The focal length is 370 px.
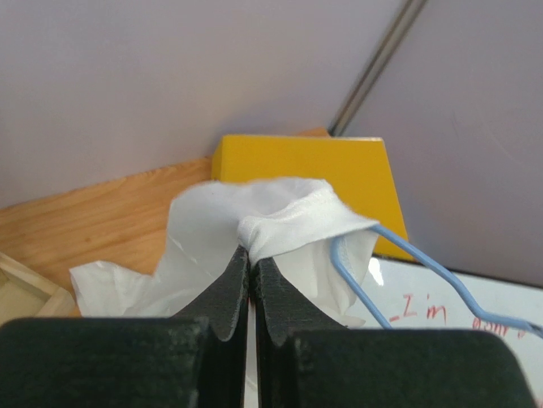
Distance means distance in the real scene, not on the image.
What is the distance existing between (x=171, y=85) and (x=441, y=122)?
473 millimetres

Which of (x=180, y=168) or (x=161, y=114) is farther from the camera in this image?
(x=180, y=168)

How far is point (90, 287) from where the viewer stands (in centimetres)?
49.9

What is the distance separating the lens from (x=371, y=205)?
59.0cm

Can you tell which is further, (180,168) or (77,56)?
(180,168)

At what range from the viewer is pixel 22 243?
1.715 ft

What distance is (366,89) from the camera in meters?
0.78

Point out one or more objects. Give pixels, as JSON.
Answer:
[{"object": "collar", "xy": [352, 246]}, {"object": "t-shirt", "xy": [275, 222]}]

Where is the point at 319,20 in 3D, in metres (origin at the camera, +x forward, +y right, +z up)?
(0.578, 0.074, 0.286)

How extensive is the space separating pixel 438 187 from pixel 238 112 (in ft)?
1.33

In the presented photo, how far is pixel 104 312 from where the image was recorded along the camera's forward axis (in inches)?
19.15

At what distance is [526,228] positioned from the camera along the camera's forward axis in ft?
1.98

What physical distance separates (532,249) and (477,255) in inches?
3.73

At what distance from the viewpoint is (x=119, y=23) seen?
413mm

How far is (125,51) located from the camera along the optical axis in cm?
44.5

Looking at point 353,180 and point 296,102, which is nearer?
point 353,180

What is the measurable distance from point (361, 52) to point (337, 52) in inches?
2.59

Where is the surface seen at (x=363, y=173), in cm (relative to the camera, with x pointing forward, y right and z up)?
(62.6, 15.4, 5.2)
